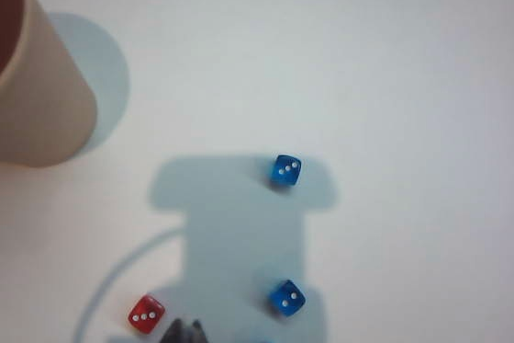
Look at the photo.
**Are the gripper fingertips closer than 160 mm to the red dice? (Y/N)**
Y.

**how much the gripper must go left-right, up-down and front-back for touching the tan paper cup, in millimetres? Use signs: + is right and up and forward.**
(-56, 31, 51)

